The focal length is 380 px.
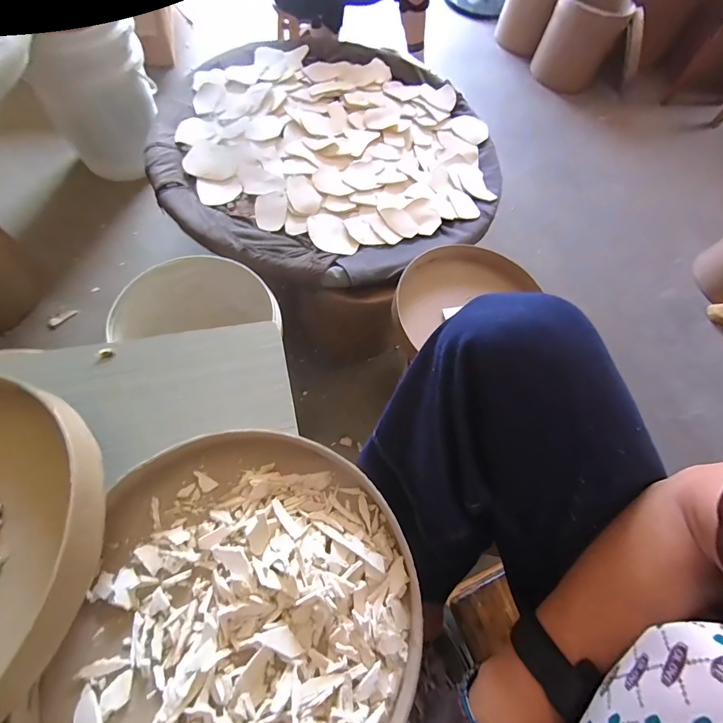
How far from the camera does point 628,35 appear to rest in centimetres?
140.6

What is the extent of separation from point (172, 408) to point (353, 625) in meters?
0.284

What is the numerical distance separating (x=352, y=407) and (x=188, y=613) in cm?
72.6

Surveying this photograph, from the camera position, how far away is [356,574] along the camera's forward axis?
35.0cm

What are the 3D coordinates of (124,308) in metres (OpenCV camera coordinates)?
(-0.437, -0.098, 0.694)

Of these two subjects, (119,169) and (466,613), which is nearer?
(466,613)

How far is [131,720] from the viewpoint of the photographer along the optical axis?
296 millimetres

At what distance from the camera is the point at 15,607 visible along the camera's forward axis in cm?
29.8

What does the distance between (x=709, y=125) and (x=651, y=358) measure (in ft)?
3.898

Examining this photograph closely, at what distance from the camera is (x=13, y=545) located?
0.999 ft

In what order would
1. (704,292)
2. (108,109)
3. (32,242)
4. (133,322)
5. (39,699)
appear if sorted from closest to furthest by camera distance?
(39,699), (133,322), (108,109), (704,292), (32,242)

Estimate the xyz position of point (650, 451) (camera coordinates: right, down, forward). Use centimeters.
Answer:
(23.1, 7.2, 30.2)

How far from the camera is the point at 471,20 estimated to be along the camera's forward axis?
1723 mm

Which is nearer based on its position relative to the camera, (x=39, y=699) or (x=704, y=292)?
(x=39, y=699)

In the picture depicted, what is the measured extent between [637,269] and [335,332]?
3.114 ft

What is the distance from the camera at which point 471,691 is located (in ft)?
0.911

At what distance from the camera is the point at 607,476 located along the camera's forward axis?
267 millimetres

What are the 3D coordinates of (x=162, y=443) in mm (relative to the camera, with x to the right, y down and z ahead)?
(-205, 85, 387)

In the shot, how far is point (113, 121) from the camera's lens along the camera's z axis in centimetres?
96.3

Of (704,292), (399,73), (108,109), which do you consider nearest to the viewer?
(108,109)

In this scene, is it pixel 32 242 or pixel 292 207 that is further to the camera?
pixel 32 242

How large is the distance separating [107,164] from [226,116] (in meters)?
0.447

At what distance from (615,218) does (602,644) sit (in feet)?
4.390
